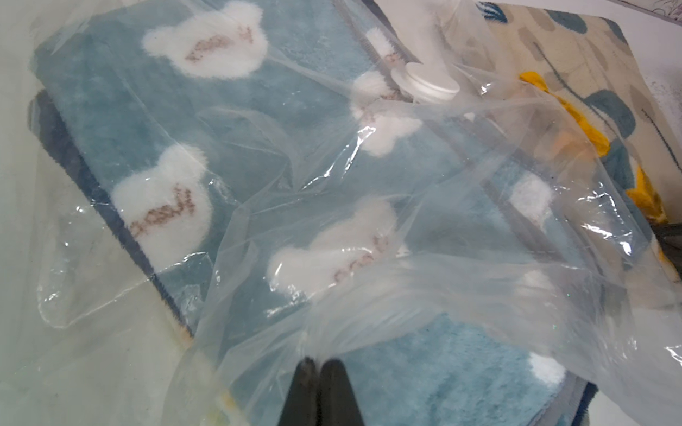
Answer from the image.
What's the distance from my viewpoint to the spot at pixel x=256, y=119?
195 mm
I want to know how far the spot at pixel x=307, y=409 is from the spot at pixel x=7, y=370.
233 mm
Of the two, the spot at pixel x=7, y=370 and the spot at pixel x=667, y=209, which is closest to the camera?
the spot at pixel x=7, y=370
